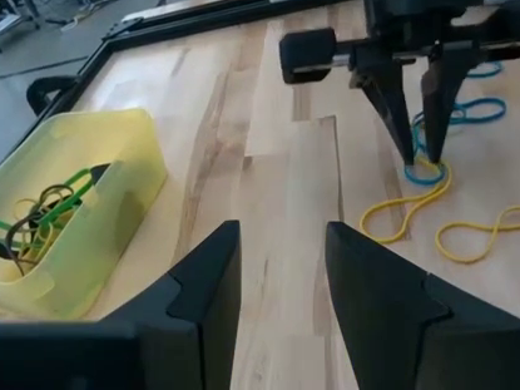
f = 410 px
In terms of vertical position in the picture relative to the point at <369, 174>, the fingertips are further down.
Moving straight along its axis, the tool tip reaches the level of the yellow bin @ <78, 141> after 30 cm.
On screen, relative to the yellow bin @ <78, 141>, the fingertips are lower.
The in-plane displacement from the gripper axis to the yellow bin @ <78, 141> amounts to 18 cm to the left and 6 cm down.
